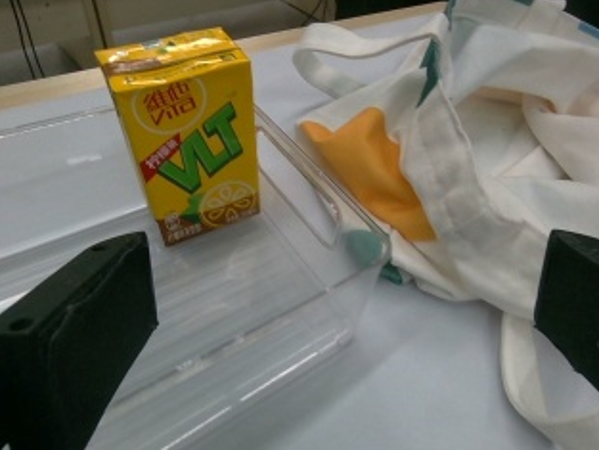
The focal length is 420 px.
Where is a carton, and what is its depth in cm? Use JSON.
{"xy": [186, 135], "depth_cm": 20.8}
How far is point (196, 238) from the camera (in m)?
0.267
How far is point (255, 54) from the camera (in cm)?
45.0
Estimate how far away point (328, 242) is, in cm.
27.9
